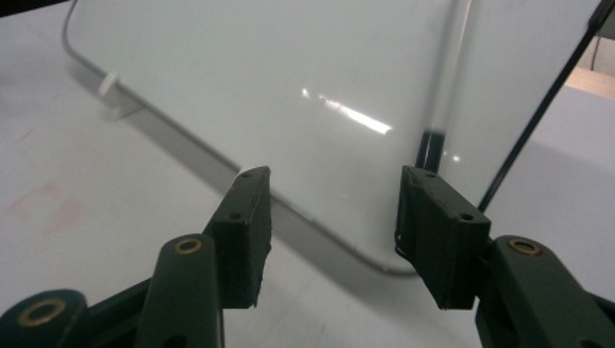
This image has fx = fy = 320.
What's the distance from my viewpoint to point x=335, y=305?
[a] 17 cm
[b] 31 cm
a

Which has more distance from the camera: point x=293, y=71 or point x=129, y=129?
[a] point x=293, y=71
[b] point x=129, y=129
b

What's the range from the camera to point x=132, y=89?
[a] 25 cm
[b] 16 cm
a

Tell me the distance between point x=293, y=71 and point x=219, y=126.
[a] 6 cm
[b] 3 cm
a

